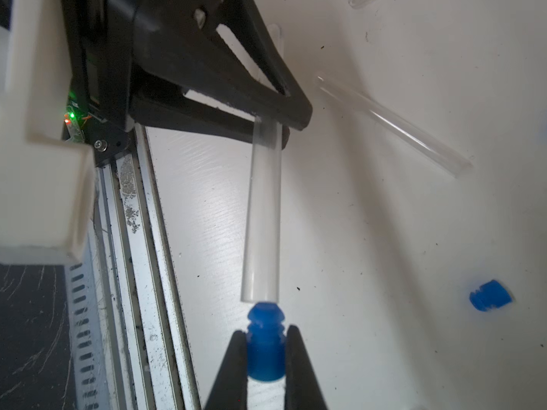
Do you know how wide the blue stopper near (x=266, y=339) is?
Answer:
about 13 mm
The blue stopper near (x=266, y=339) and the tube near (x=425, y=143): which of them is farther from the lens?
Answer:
the tube
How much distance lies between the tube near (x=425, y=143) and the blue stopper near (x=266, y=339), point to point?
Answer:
about 214 mm
